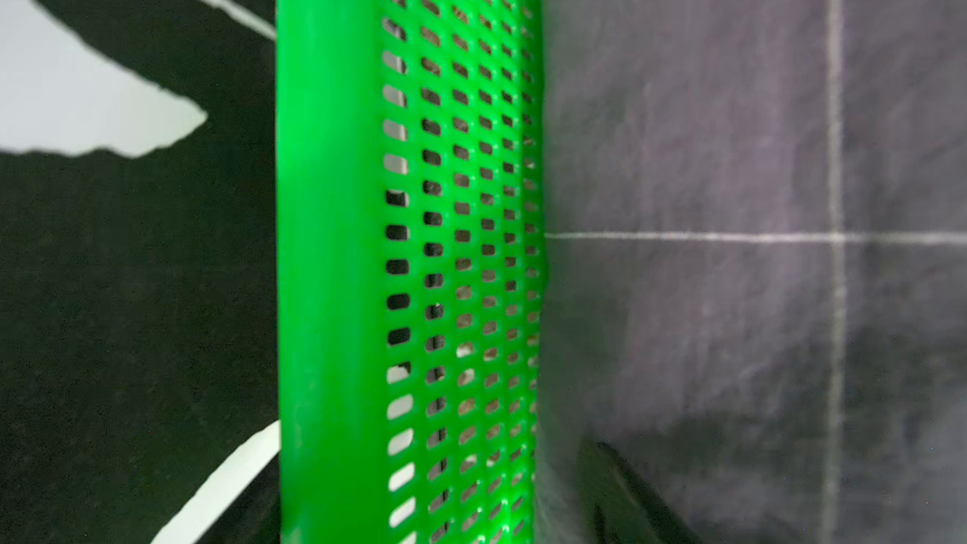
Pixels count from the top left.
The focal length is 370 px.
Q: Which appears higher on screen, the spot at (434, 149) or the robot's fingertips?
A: the spot at (434, 149)
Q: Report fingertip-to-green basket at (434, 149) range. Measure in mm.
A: 73 millimetres
